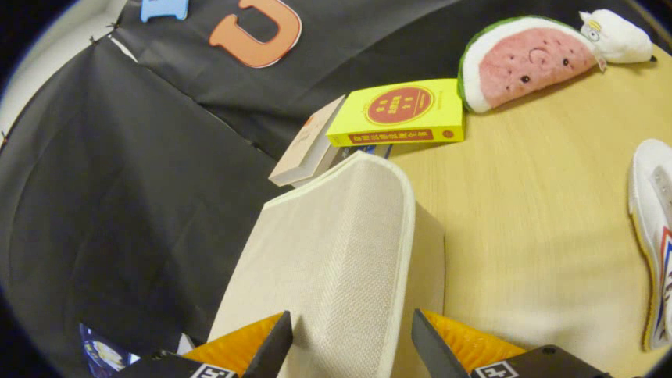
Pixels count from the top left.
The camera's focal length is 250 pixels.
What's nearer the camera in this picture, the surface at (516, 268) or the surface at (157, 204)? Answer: the surface at (516, 268)
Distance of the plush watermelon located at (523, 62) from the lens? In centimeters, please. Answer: 26 cm
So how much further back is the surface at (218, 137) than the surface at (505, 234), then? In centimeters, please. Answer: 69 cm
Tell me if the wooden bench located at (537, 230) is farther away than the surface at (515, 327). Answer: yep
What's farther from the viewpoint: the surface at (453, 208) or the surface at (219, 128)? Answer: the surface at (219, 128)
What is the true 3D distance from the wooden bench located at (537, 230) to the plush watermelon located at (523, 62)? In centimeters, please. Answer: 30 cm
